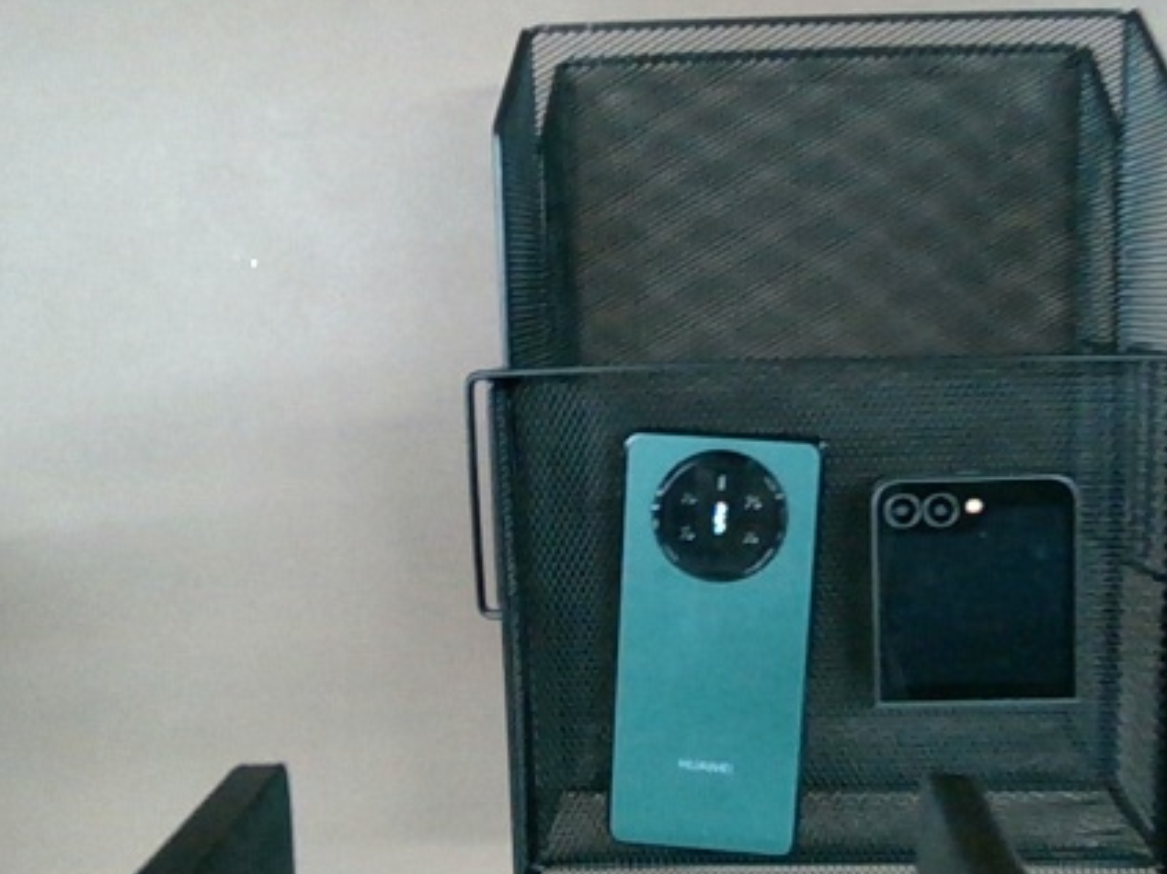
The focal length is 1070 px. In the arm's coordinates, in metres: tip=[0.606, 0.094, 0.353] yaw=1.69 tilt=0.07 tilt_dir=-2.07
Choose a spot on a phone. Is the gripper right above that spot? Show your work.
Phone: pixel (718, 508)
Going straight down, the gripper lands at: (686, 531)
Error right in the picture: about 0.012 m
Error up in the picture: about 0.009 m
Picture right, in the arm's axes = (cos(yaw), sin(yaw)) = (cos(1.69), sin(1.69)) = (-0.119, 0.993)
Picture up, in the arm's axes = (-sin(yaw), cos(yaw)) = (-0.993, -0.119)
Move = error right * picture right + error up * picture up = 0.012 * (-0.119, 0.993) + 0.009 * (-0.993, -0.119) = (-0.010, 0.011) m
Target = tip + move = (0.606, 0.094) + (-0.010, 0.011) = (0.596, 0.105) m
Length of the move = sqrt((-0.010)^2 + 0.011^2) = 0.015 m
Lined up (within 0.02 m)? 0.015 < 0.02, so yes
